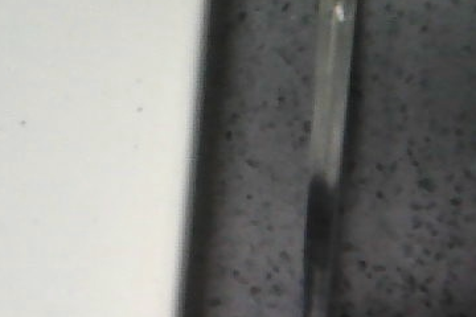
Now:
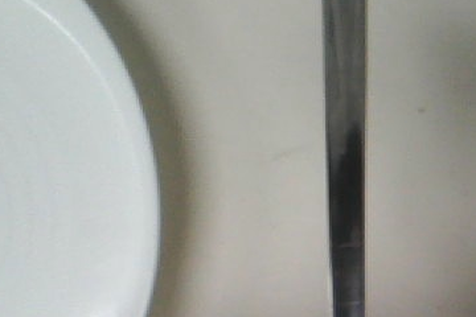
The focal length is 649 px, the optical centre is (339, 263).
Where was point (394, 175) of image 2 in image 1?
out of view
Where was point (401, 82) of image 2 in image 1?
out of view
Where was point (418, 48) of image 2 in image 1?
out of view
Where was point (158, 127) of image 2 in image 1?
out of view
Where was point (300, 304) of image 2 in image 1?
out of view
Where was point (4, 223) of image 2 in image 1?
out of view
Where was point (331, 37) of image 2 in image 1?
moved
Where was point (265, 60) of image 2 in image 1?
out of view
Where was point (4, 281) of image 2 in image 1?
out of view
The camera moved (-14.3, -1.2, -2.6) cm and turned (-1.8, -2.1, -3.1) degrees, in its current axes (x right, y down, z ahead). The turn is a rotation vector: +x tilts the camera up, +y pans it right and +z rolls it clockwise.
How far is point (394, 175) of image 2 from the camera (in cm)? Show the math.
Same point in image 1: out of view, so can't triangulate
Depth ≈ 18.9 cm
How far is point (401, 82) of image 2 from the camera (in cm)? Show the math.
Same point in image 1: out of view, so can't triangulate
Depth ≈ 18.9 cm
